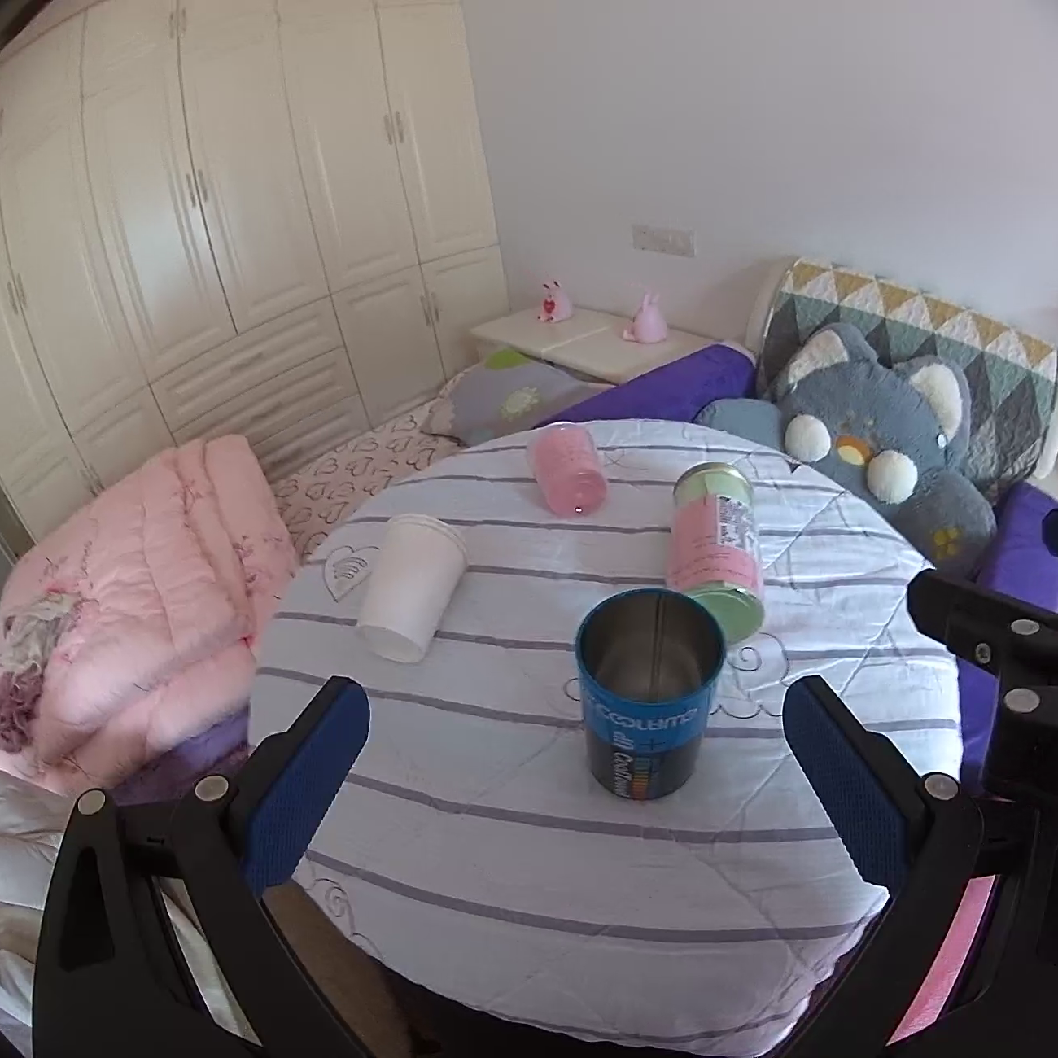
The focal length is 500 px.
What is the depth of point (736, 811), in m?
0.24
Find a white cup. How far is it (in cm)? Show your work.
Pixel: (418, 567)
Edge pixels: (371, 573), (448, 603)
Apparent size = √((448 − 371)² + (603 − 573)²) = 83 px
True size ≈ 6.0 cm
Depth = focal length × true size / apparent size = 500 × 6.0 / 83 = 36.1 cm
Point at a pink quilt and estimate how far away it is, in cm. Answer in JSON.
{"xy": [178, 563], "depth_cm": 73.9}
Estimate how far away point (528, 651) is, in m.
0.34
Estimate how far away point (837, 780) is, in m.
0.08
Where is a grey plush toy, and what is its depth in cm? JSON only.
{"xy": [884, 431], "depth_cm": 74.4}
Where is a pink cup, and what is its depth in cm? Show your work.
Pixel: (563, 453)
Edge pixels: (550, 426), (585, 514)
Apparent size = √((585 − 550)² + (514 − 426)²) = 95 px
True size ≈ 8.5 cm
Depth = focal length × true size / apparent size = 500 × 8.5 / 95 = 44.7 cm
